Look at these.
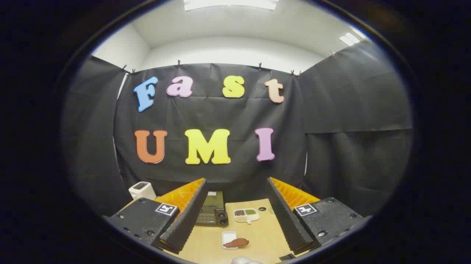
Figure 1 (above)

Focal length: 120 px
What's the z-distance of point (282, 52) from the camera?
99.5 cm
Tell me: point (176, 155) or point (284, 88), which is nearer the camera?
point (176, 155)
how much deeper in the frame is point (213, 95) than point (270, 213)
29.1 cm
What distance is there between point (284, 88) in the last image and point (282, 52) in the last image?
62.1 cm
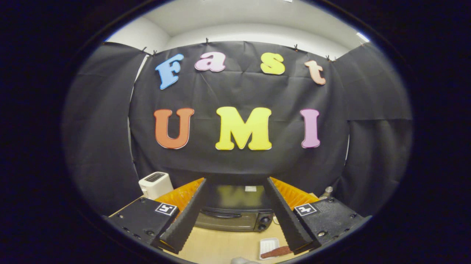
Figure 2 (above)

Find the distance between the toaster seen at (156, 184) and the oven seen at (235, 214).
46.5 cm
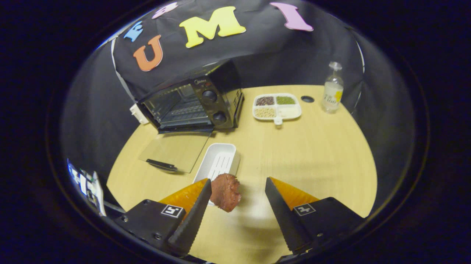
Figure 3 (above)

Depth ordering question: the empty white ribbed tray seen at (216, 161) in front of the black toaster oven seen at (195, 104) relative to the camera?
yes
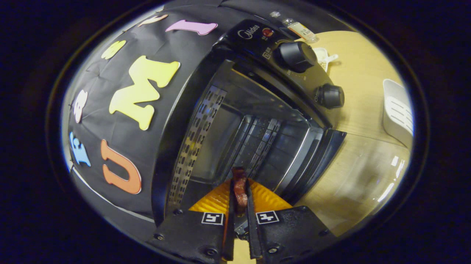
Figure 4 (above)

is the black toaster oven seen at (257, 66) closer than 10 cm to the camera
yes
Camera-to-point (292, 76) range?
7.7 cm
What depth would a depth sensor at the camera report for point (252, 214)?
6.3 cm
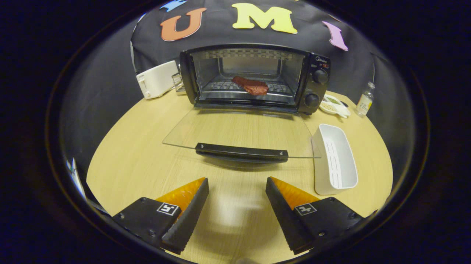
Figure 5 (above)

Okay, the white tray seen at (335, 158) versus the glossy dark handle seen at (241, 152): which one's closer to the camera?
the glossy dark handle
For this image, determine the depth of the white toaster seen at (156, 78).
35.2 cm
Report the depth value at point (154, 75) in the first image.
78.6 cm
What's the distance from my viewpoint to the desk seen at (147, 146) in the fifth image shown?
21.5 cm
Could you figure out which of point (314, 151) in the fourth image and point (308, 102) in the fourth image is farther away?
point (314, 151) in the fourth image
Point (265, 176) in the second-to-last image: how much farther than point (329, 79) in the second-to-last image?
8.0 cm
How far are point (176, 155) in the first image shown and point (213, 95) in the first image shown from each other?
62.7 cm
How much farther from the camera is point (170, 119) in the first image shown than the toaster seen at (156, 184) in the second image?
36.8 cm
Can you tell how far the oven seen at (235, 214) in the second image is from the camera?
30.0 cm
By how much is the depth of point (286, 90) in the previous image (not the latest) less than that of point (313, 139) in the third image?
18.0 cm
